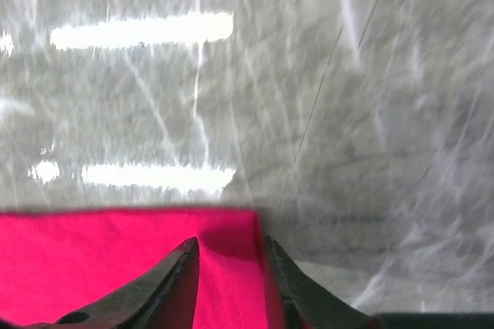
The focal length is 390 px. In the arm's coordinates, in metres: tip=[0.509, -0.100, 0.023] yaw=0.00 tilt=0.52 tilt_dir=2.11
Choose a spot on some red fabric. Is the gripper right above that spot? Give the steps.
Red fabric: pixel (25, 269)
Where the gripper would land: (235, 239)
Offset right in the image ≈ -0.115 m
Offset up in the image ≈ -0.037 m
Image right, in the arm's axes = (cos(yaw), sin(yaw)) = (cos(0.00), sin(0.00)) = (1.000, 0.000)
Image up, in the arm's axes = (-sin(yaw), cos(yaw)) = (0.000, 1.000)
Move = offset right · image right + offset up · image up = -0.115 · (1.000, 0.000) + (-0.037) · (0.000, 1.000) = (-0.115, -0.037) m
Target = tip + move = (0.509, -0.100) + (-0.115, -0.037) = (0.394, -0.137) m
Distance to move = √((-0.115)² + (-0.037)²) = 0.121 m
Lined up (within 0.02 m)? 0.121 ≥ 0.02, so no
